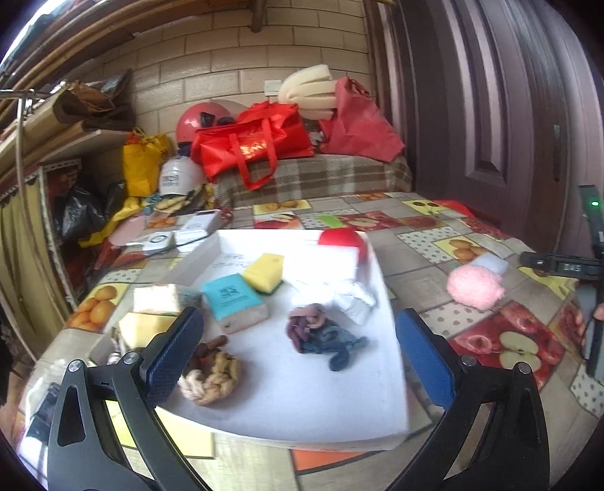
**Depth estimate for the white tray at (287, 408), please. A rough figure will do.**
approximately 142 millimeters

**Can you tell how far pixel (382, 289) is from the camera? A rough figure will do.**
approximately 214 millimeters

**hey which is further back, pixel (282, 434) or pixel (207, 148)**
pixel (207, 148)

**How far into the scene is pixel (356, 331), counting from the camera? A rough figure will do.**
approximately 213 millimeters

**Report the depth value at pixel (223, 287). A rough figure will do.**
approximately 243 millimeters

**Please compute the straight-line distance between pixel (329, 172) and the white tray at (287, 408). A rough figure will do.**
approximately 755 millimeters

